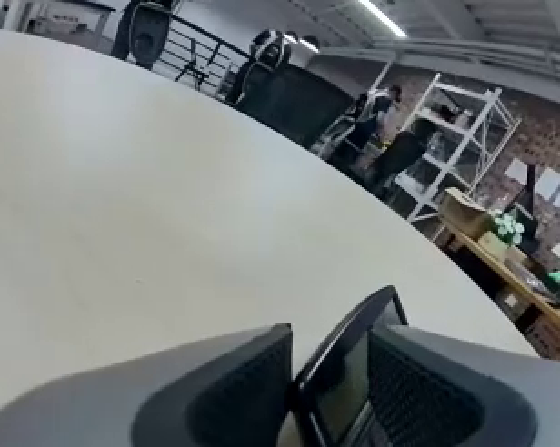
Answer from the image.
<question>Can you see whether point column 482, row 91 or point column 162, row 115 is farther from the camera? Use a full sentence.</question>
<answer>Out of point column 482, row 91 and point column 162, row 115, the one further from the camera is point column 482, row 91.</answer>
<question>point column 271, row 13 further than 9 meters from cam
(yes/no)</question>
<answer>no</answer>
<question>Find the distance between point column 457, row 37 and the camera. Use a full sentence.</question>
<answer>The estimated depth of point column 457, row 37 from the camera is 2.62 meters.</answer>
<question>Which of point column 528, row 180 and point column 537, row 195 is at the front, depth-wise? Use a full sentence.</question>
<answer>Depth-wise, of point column 528, row 180 and point column 537, row 195, the nearer is point column 528, row 180.</answer>
<question>How far are point column 457, row 37 and point column 537, row 195 from each other? Use a full sentence.</question>
<answer>A straight line from point column 457, row 37 to point column 537, row 195 would be 2.33 meters long.</answer>
<question>I'd like the distance from the camera to point column 459, row 137. Use a full sentence.</question>
<answer>Point column 459, row 137 has a depth from the camera of 2.51 meters.</answer>
<question>What's the straight distance from point column 482, row 91 over to point column 528, row 180? Use a full sentence.</question>
<answer>The straight-line distance between point column 482, row 91 and point column 528, row 180 is 2.52 meters.</answer>
